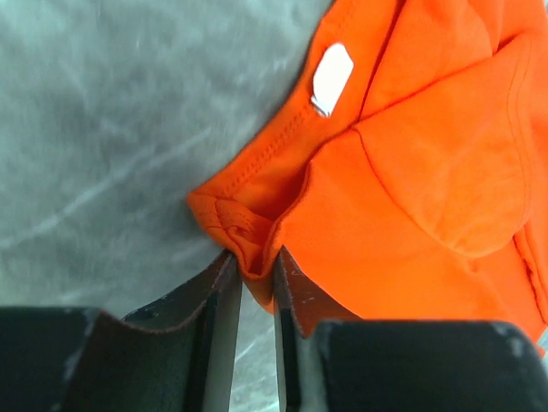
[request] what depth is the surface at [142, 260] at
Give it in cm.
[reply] Roughly 14.5 centimetres.
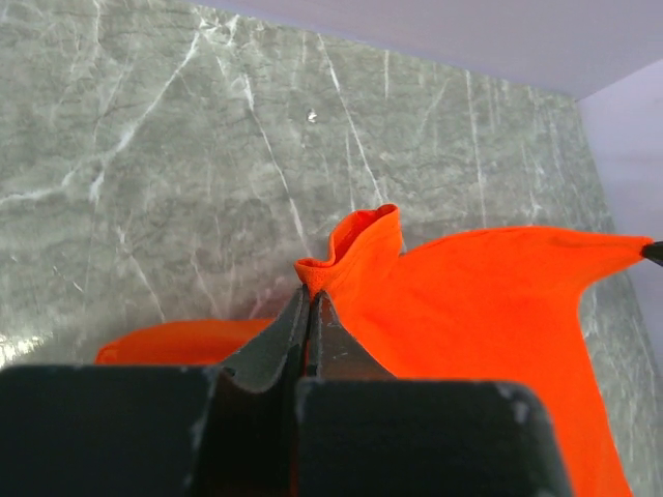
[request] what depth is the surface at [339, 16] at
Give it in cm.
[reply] Roughly 38.1 centimetres.
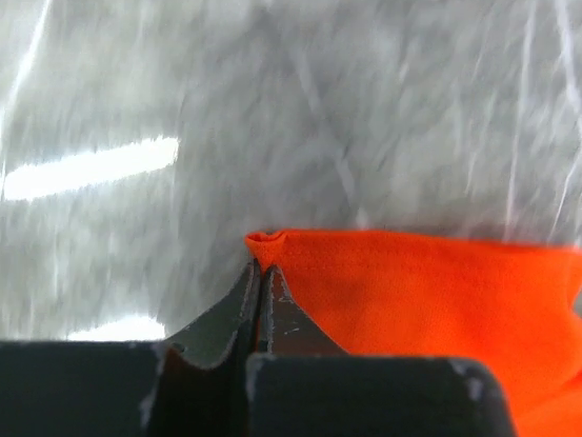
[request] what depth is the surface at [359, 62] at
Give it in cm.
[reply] Roughly 14.4 centimetres.
